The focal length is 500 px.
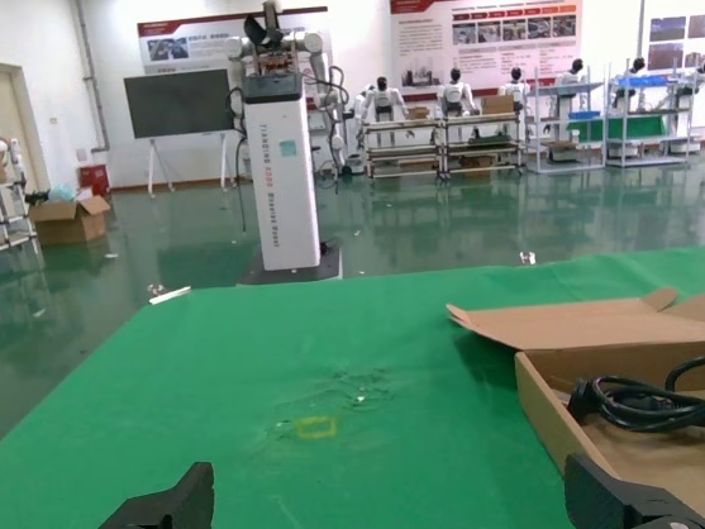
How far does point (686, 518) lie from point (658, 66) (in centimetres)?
747.4

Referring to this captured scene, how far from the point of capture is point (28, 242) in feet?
15.22

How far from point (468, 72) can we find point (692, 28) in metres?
2.71

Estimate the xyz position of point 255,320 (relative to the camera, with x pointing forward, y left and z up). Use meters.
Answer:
(0.716, 0.140, -0.081)

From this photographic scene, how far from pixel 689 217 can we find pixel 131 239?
15.353 ft

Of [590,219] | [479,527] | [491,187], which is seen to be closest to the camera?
[479,527]

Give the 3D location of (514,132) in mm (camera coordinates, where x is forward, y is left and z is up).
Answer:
(5776, -1892, 1546)

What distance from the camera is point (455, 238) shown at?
3.74m

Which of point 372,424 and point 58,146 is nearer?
point 372,424

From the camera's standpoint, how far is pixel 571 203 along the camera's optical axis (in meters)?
4.38

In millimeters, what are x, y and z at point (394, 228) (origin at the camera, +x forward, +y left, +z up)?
(4107, -344, 298)

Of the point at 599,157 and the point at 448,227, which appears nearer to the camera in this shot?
the point at 448,227

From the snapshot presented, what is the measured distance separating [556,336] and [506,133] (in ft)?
18.76

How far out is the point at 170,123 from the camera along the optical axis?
625.7cm

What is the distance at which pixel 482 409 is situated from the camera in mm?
481

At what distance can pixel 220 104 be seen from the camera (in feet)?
20.26

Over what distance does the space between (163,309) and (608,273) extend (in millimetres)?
708

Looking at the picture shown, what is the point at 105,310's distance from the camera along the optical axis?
3058 millimetres

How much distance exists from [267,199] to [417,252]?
1.23m

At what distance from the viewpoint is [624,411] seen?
409 mm

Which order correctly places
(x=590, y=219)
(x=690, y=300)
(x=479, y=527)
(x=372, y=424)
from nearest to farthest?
(x=479, y=527), (x=372, y=424), (x=690, y=300), (x=590, y=219)

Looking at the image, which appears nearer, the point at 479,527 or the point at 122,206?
the point at 479,527

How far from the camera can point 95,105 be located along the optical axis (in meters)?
6.58
